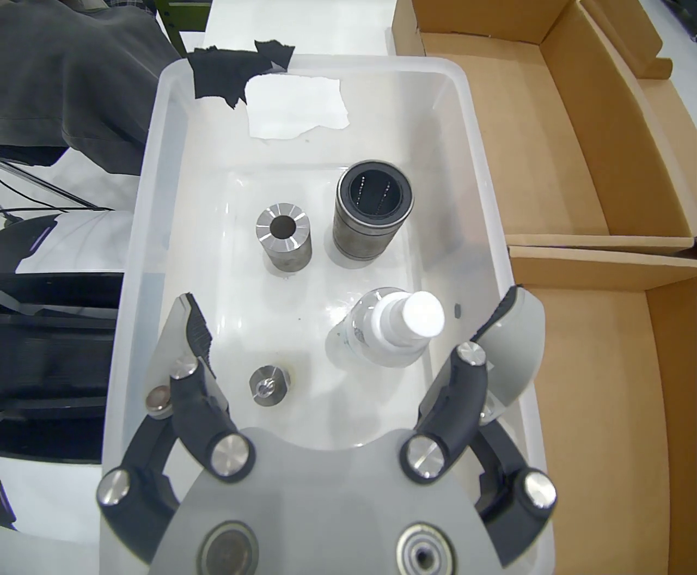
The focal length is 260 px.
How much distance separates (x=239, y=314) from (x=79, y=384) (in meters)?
0.485

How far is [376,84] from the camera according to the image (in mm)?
176

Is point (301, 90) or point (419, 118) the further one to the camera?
point (419, 118)

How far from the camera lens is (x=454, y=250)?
17.5 centimetres

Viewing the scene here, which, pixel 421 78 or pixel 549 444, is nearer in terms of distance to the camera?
pixel 421 78

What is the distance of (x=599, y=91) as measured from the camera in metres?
0.247

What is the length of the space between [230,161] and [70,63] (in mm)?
249

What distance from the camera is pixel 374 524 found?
4.7 cm

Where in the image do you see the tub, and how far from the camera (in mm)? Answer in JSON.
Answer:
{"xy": [480, 163], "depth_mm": 148}

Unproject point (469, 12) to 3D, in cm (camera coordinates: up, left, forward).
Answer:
(31.5, -15.6, 28.4)

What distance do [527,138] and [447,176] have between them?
0.181 meters

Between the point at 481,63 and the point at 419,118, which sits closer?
the point at 419,118

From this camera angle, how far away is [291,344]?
212 millimetres

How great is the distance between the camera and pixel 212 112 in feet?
0.623

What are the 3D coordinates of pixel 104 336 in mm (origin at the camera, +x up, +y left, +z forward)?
(-118, 453, 482)

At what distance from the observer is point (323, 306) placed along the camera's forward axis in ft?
0.725

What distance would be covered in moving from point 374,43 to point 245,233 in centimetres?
28.6

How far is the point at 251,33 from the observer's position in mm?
301

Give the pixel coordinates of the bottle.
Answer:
(392, 333)
